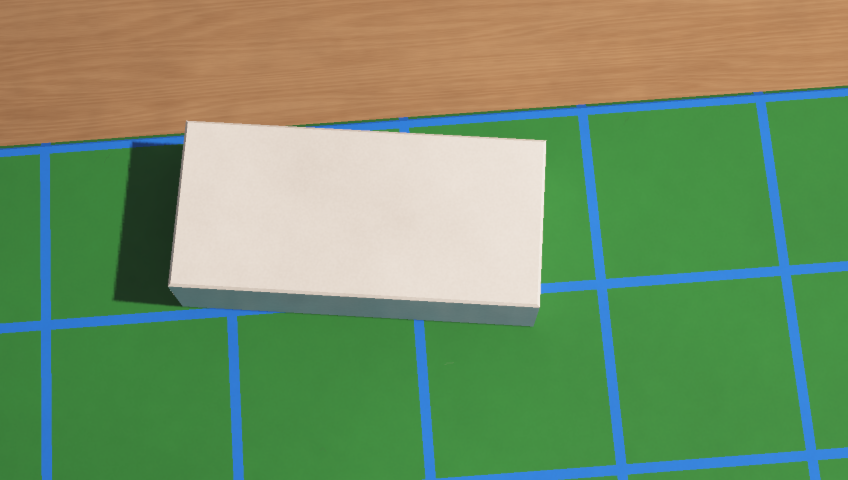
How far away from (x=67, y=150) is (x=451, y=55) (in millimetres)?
934

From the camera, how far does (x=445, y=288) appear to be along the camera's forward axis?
41.8 cm

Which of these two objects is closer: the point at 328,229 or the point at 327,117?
the point at 328,229

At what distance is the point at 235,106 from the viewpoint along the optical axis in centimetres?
135.8

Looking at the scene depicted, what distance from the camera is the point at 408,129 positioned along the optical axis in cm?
46.1

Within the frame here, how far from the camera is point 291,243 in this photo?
0.422m

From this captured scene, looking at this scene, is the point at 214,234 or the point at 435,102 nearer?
the point at 214,234

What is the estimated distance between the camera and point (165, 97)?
1361 mm

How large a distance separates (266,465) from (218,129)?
101 millimetres

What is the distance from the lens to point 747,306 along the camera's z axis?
17.53 inches

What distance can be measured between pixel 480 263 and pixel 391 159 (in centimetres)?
4.1

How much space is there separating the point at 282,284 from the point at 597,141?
4.45 inches

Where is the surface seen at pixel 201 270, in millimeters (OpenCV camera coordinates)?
(-64, 9, 420)

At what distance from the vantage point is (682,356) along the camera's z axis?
0.441 m

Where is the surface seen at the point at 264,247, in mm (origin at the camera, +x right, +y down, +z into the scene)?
(-46, 2, 422)

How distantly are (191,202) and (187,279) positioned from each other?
23 millimetres

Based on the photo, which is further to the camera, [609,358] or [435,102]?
[435,102]

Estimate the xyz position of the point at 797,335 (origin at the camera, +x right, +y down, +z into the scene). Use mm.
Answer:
(114, 29, 443)

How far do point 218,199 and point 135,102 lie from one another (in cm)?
96.4

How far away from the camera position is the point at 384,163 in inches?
16.87

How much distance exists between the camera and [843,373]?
17.31 inches
